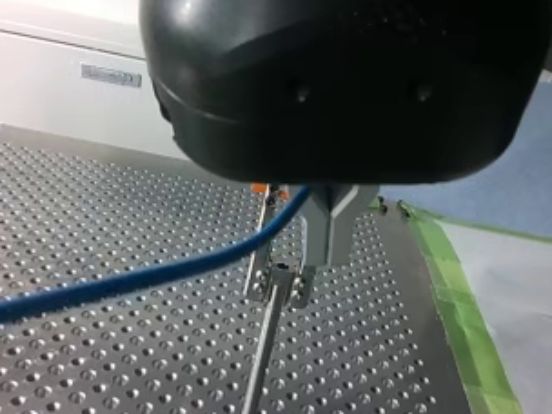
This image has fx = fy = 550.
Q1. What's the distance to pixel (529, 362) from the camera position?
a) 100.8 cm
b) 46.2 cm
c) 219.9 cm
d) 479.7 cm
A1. b

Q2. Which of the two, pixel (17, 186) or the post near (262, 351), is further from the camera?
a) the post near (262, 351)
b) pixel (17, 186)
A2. b

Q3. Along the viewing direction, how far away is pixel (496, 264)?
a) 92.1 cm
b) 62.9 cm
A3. b

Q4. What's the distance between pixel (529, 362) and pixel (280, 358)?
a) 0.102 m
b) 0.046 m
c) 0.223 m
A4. c

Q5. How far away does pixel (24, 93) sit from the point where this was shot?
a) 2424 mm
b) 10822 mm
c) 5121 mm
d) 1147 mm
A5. d

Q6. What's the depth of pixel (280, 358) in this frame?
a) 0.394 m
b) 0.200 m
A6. a

